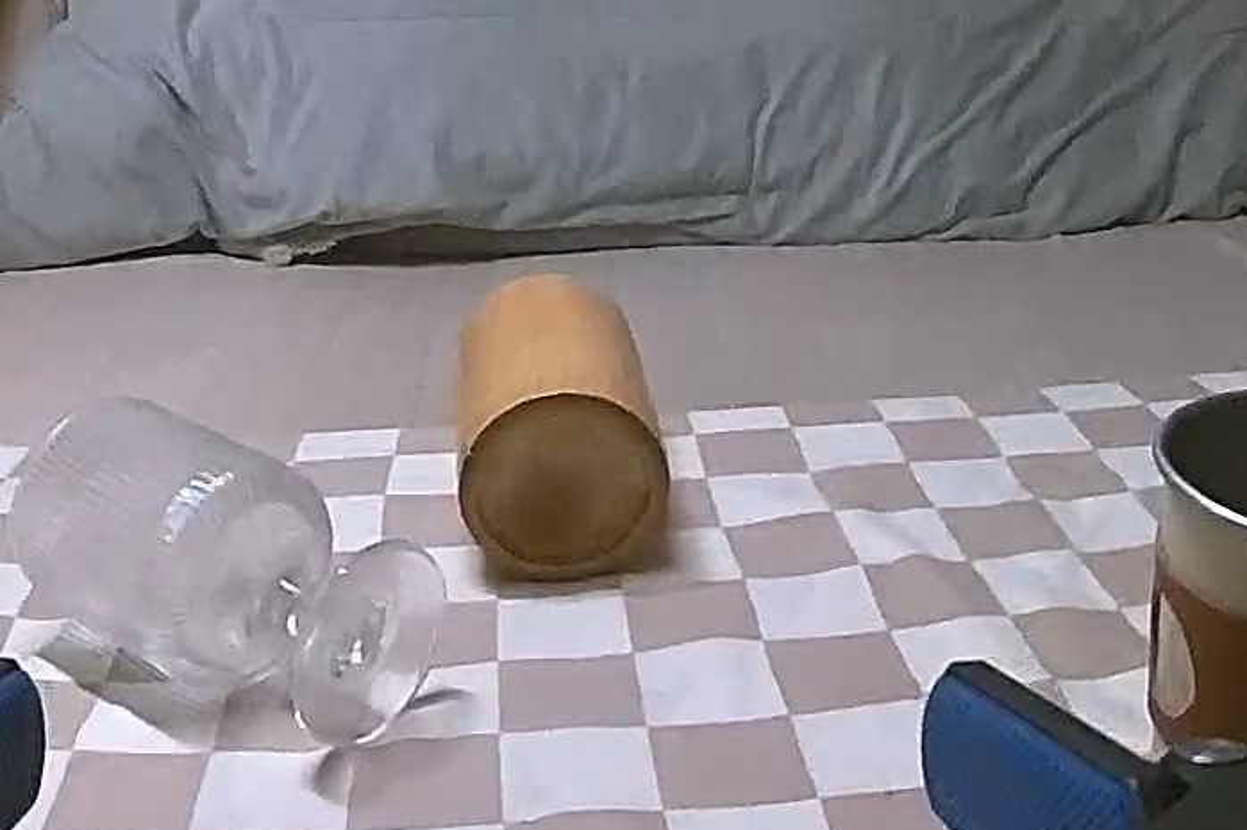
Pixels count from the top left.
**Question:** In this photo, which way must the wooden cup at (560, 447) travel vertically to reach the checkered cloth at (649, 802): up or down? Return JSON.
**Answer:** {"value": "down"}

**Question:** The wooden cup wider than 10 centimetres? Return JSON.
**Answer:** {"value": false}

